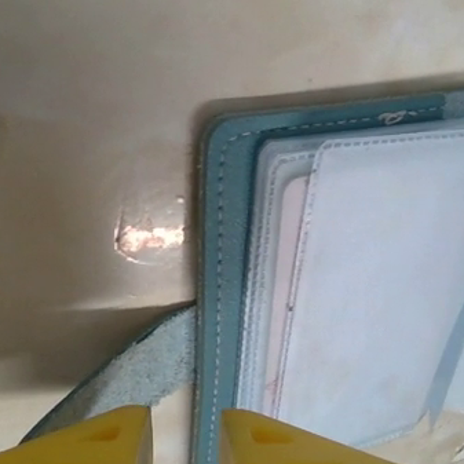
Operator: To get the tool pointing straight at the wallet at 226,315, which way do I go and by how much? Use a full sentence.
Robot: The planar move that aligns the end effector with the wallet at 226,315 is 0.008 metres to the right and 0.005 metres up.
Operator: To get the tool pointing straight at the pale card at 284,284, which way do I go and by how much? Use a full sentence.
Robot: The planar move that aligns the end effector with the pale card at 284,284 is 0.020 metres to the right and 0.013 metres up.
Operator: How far ahead, along the approach direction, is the pale card at 284,284 from the gripper fingers? Use a full sentence.
Robot: The approach-axis offset between the TCP and the pale card at 284,284 is 0.029 metres.
Operator: If the hand keeps moving straight where it points, how far until the fingertips are level with the wallet at 226,315? Use a full sentence.
Robot: Ignoring sideways offset, the wallet at 226,315 is ahead of the fingertips along the approach axis by 0.028 metres.
